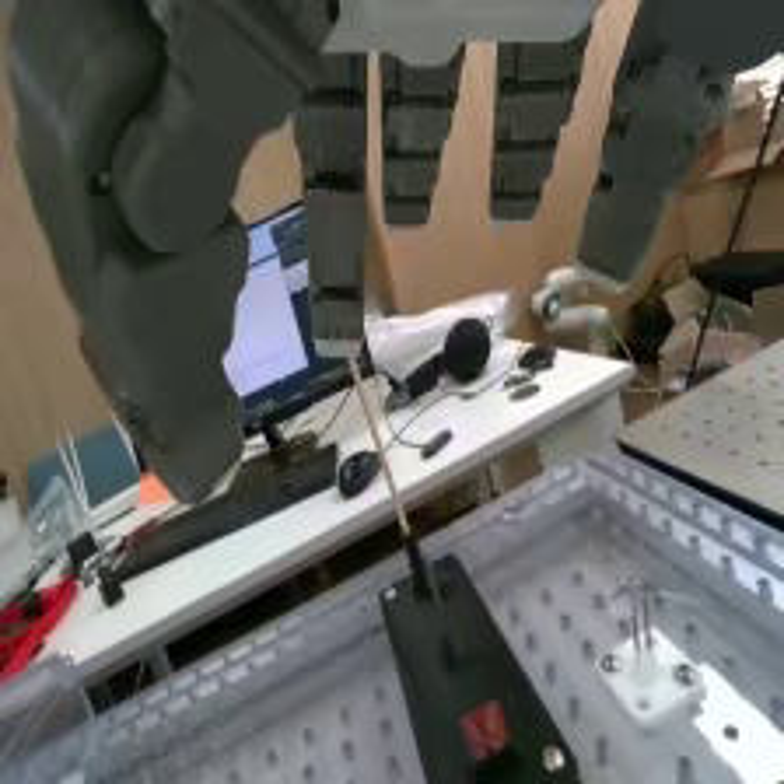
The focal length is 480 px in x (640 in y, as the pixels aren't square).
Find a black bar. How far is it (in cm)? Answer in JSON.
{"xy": [460, 673], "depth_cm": 29.1}
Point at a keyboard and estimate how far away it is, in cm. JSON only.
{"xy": [229, 519], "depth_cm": 87.2}
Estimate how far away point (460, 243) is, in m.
2.72
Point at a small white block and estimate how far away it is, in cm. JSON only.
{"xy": [652, 680], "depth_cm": 24.0}
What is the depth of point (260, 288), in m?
1.05
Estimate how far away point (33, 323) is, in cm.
255.7
